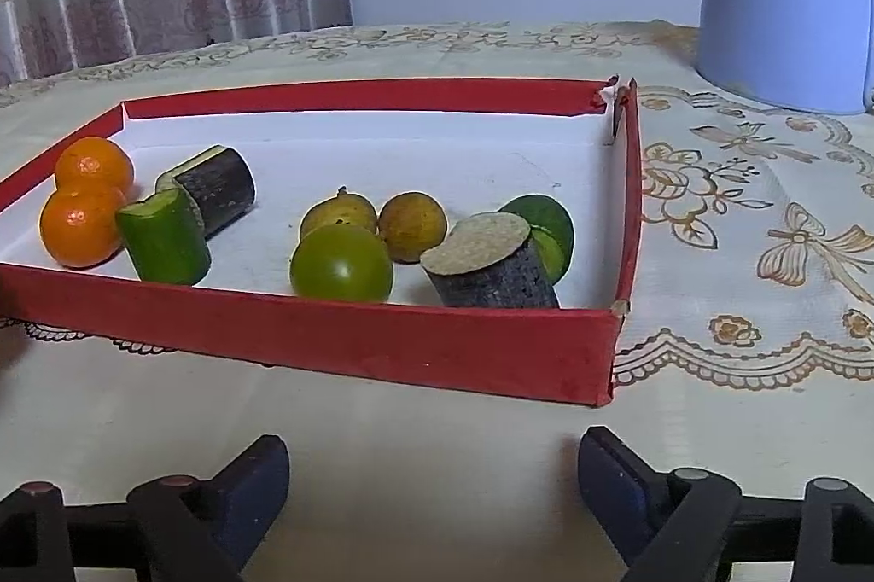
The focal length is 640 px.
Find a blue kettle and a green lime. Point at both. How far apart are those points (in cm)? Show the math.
Blue kettle: at (803, 24), depth ≈ 35.8 cm
Green lime: at (343, 259), depth ≈ 20.5 cm
Difference across the image ≈ 33.2 cm
Depth difference = 35.8 - 20.5 = 15.3 cm
Straight-line distance = √(difference across the image² + depth difference²) = √(33.2² + 15.3²) = 36.6 cm
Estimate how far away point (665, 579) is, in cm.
6.5
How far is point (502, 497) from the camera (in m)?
0.160
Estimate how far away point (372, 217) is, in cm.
24.4
